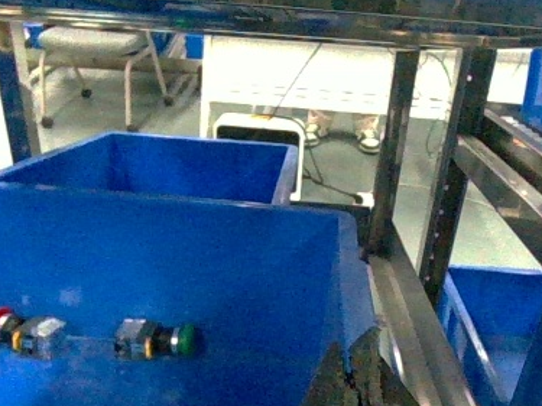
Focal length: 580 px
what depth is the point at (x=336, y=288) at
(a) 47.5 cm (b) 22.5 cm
(a) 47.5 cm
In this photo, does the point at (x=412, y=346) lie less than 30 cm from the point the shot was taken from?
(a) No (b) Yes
(a) No
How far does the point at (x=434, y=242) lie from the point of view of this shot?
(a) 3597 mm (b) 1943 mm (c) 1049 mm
(c) 1049 mm
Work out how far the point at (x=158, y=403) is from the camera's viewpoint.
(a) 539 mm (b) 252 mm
(a) 539 mm
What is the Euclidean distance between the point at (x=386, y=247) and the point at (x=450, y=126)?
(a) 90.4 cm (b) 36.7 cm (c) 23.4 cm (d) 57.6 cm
(c) 23.4 cm
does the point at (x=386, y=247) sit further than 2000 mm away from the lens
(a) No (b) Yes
(a) No
